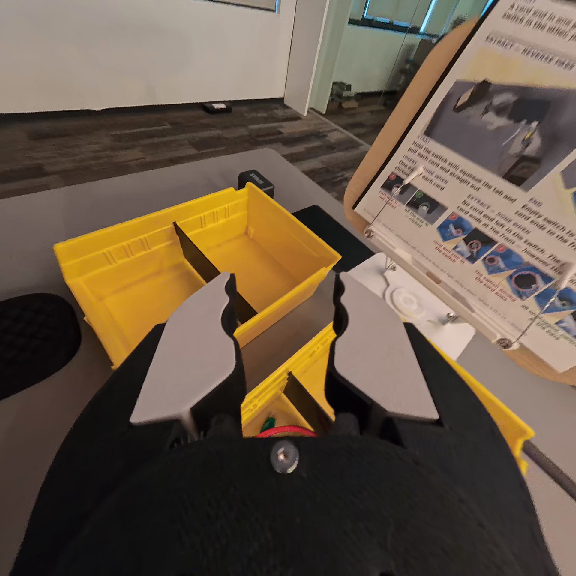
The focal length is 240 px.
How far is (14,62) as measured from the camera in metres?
1.630

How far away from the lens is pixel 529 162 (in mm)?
229

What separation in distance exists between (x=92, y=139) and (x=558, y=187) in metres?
2.604

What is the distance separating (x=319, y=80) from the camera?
2953mm

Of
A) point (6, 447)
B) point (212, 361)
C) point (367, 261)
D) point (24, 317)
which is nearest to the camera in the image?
point (212, 361)

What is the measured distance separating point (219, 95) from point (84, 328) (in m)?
3.125

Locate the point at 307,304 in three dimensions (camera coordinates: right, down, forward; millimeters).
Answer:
(34, 27, 412)

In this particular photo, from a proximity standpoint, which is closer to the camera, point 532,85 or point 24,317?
point 532,85

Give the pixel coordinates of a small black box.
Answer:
(257,181)

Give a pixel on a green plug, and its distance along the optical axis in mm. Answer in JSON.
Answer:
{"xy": [269, 424], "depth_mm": 286}

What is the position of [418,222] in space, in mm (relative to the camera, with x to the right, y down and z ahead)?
(160, -80, 296)

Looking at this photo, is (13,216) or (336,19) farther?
(336,19)

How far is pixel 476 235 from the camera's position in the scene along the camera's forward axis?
264mm

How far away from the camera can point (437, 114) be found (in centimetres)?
26.6

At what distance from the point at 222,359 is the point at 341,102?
420.1 cm

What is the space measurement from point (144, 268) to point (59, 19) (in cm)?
255.3

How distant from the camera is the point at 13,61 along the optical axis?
162.7cm

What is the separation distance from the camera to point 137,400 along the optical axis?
65mm

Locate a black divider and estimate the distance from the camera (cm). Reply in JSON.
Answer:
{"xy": [199, 258], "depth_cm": 35.0}

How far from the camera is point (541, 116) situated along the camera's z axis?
8.61 inches
